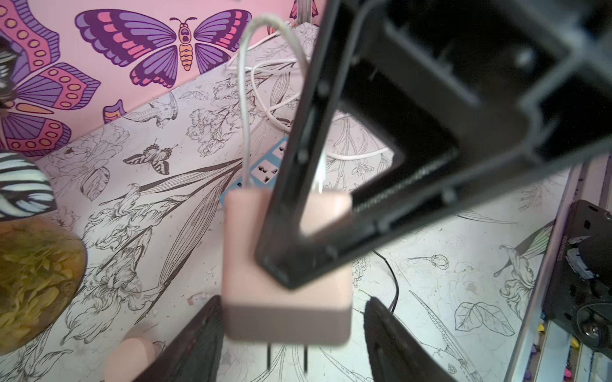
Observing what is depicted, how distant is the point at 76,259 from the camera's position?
0.930 feet

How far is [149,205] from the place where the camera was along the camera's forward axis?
343mm

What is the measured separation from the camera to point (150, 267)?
292 millimetres

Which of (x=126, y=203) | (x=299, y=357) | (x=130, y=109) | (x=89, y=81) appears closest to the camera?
(x=299, y=357)

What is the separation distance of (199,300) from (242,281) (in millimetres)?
257

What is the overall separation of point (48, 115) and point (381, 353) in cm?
62.0

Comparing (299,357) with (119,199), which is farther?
(119,199)

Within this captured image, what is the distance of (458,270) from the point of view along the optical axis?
0.937ft

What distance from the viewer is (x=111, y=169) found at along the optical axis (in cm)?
38.2

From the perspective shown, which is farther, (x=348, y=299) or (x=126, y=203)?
(x=126, y=203)

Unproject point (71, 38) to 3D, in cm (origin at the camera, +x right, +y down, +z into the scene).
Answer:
(-39.3, -24.5, 37.6)

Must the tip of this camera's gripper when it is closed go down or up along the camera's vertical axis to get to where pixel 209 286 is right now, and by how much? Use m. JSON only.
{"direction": "down", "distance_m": 0.070}

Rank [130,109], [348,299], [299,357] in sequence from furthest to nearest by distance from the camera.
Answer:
1. [130,109]
2. [299,357]
3. [348,299]

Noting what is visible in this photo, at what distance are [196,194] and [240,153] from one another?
0.103 m

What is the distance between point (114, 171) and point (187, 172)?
0.426 ft

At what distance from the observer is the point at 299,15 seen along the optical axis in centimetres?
67.9

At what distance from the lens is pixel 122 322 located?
0.850ft

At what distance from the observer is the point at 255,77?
52.4 centimetres

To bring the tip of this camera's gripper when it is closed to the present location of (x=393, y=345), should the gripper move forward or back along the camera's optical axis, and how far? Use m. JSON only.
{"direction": "back", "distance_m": 0.026}

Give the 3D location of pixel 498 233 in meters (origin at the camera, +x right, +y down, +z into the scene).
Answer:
(0.295, 0.063, 0.312)

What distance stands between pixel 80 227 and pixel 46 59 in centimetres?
28.5

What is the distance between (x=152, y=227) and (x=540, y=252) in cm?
55.6

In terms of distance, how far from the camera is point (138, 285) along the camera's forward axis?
28.0cm

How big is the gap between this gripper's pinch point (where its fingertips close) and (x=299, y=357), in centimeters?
19.3

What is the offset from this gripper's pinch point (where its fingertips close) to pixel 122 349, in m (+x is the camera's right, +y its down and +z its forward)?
(-0.182, 0.110, 0.130)

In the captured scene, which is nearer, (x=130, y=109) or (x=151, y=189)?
(x=151, y=189)

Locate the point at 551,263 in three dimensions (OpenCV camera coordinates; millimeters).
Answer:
(344, 96, 289)
